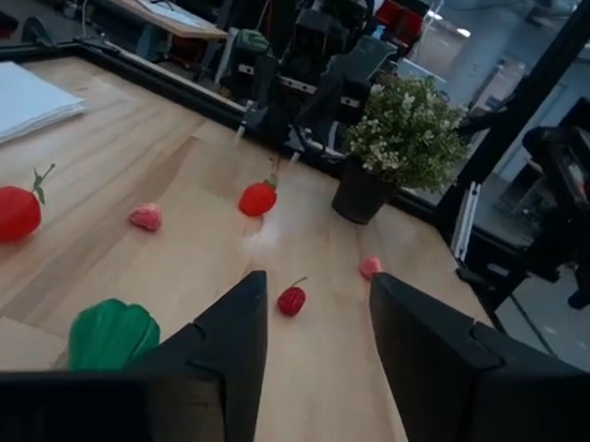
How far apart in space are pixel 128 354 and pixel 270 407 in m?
0.11

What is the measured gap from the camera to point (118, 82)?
0.67 meters

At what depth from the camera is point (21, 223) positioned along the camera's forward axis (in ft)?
0.91

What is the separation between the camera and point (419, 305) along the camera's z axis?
0.08 meters

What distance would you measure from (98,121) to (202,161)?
0.14m

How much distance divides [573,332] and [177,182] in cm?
332.3

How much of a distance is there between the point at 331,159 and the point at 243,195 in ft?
1.02

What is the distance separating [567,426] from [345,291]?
40.1 cm

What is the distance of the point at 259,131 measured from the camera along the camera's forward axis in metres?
0.73

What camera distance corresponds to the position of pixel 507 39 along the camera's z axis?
12.650 ft

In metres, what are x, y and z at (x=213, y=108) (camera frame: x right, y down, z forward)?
(-0.149, -0.206, 0.730)

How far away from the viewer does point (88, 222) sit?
33.9cm

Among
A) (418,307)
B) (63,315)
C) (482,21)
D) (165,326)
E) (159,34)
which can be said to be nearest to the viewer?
(418,307)

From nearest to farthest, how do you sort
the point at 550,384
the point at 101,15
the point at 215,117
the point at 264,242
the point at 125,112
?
the point at 550,384, the point at 264,242, the point at 125,112, the point at 215,117, the point at 101,15

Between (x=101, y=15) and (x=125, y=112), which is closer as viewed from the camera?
(x=125, y=112)

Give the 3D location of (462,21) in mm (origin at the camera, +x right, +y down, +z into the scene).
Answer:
(1577, -1878, 3806)

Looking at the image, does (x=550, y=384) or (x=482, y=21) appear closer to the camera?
(x=550, y=384)

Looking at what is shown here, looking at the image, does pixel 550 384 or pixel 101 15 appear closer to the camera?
pixel 550 384

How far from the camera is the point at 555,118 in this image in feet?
14.40

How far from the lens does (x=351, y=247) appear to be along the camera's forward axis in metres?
0.55

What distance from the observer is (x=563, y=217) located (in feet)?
2.58

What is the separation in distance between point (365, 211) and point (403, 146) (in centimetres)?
12.3

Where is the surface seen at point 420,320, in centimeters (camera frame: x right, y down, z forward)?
(2.4, 1.9, 7.7)
